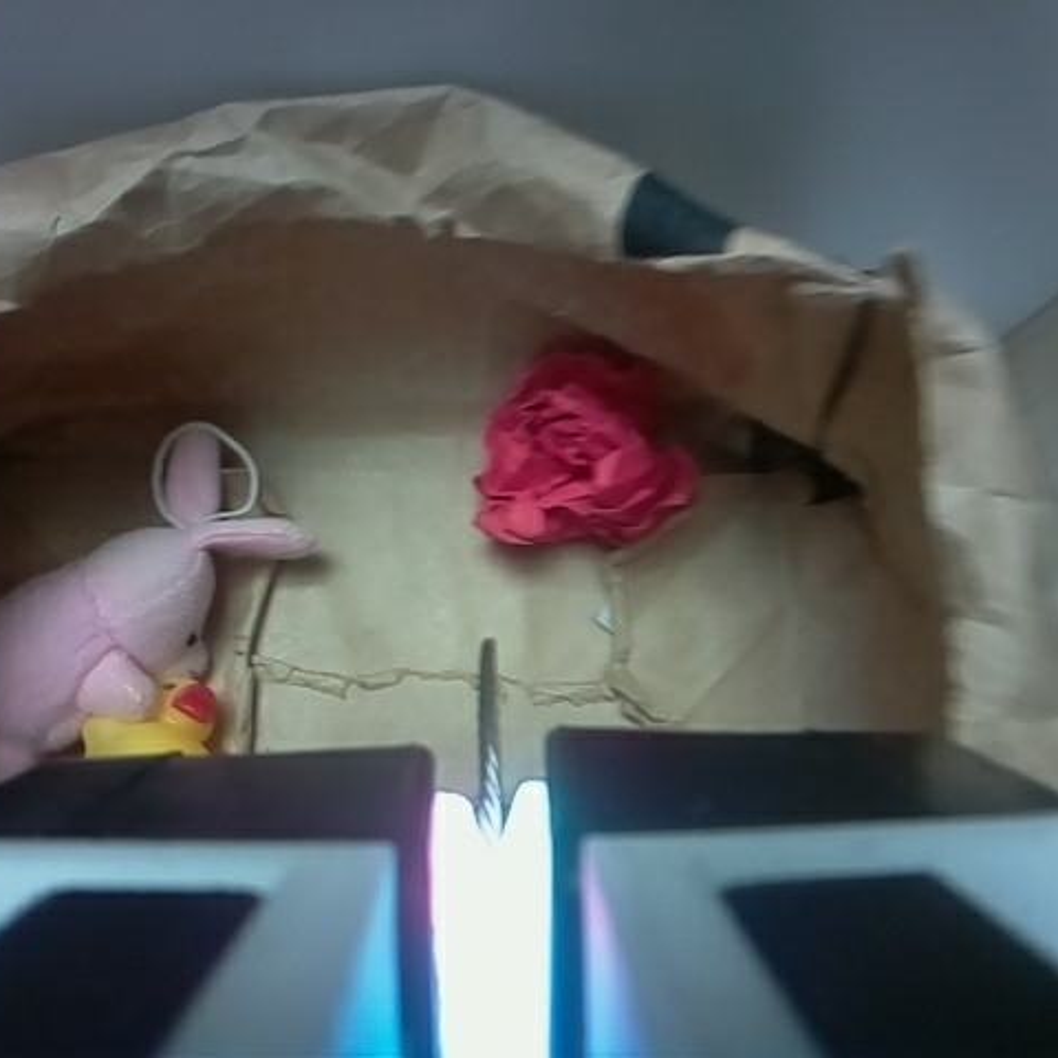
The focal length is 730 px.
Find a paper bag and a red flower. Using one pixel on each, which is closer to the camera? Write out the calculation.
Paper bag: pixel (391, 166), depth ≈ 14.0 cm
Red flower: pixel (585, 452), depth ≈ 18.1 cm
Depths: 14.0 < 18.1
Closer to the camera: paper bag
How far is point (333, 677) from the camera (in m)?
0.200
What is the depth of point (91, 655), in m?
0.163
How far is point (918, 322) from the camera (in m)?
0.103
